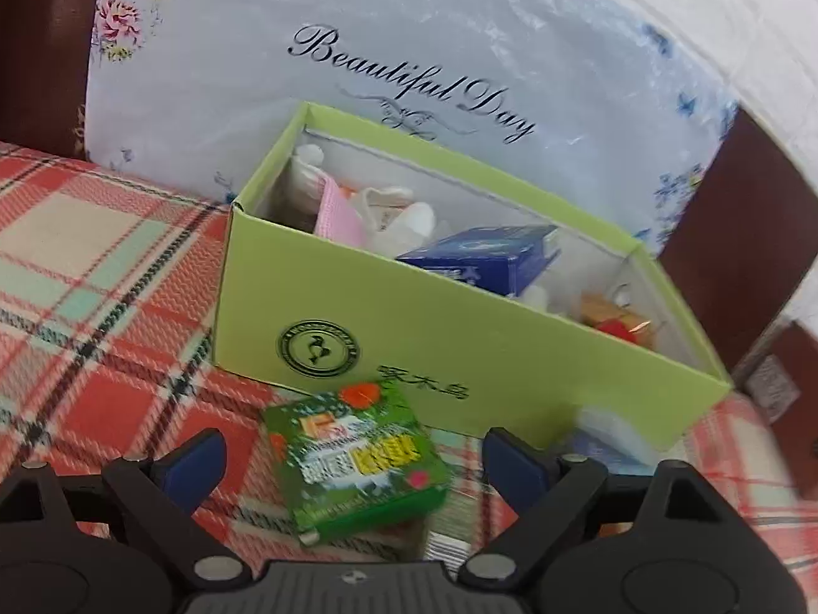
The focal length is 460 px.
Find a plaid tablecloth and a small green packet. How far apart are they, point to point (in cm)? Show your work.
Plaid tablecloth: at (18, 286), depth: about 20.4 cm
Small green packet: at (354, 460), depth: about 16.9 cm
Gap in the image plane: about 19.7 cm
Depth gap = 20.4 - 16.9 = 3.5 cm
Straight-line distance = sqrt(gap in the image plane^2 + depth gap^2) = sqrt(19.7^2 + 3.5^2) = 20.0 cm
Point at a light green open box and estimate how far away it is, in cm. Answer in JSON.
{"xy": [422, 335], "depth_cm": 18.9}
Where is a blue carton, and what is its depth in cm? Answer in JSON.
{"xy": [484, 255], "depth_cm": 22.6}
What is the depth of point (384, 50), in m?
0.26
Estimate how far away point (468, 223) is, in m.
0.31
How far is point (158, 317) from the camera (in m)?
0.23
